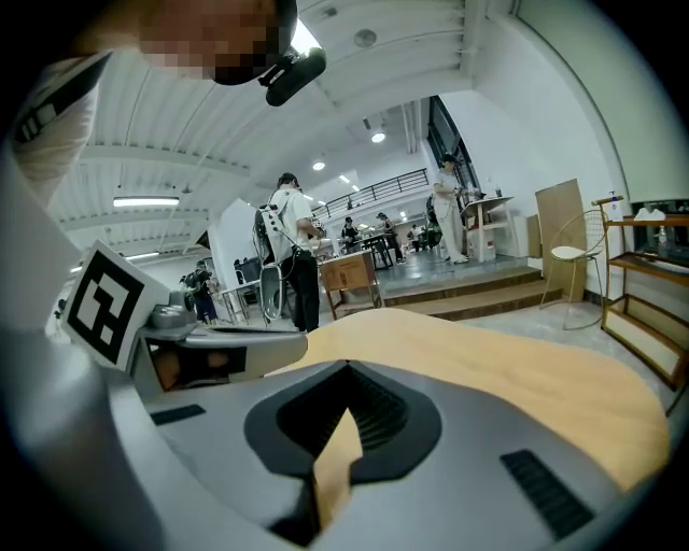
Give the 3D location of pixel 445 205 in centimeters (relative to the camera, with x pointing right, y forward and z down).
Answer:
(131.4, 188.4, -100.6)

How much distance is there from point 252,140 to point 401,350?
3112 millimetres

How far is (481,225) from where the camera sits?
5.159 feet

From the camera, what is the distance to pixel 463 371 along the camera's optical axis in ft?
0.886

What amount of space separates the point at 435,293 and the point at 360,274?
0.821 m

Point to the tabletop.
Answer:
(517, 377)

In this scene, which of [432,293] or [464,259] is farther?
[464,259]

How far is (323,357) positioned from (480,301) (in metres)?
1.439

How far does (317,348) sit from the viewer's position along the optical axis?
21.42 inches

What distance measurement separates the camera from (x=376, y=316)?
69.3 centimetres

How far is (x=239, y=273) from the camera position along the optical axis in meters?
3.189

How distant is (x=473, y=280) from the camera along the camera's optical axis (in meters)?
1.474

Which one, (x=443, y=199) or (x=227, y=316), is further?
(x=227, y=316)

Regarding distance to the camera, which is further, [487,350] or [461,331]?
[461,331]

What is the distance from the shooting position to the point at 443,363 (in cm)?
31.8

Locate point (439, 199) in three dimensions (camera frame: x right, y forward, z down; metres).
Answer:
(1.251, 1.903, -1.086)

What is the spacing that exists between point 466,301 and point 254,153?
3586mm

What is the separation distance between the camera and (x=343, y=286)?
6.184 feet
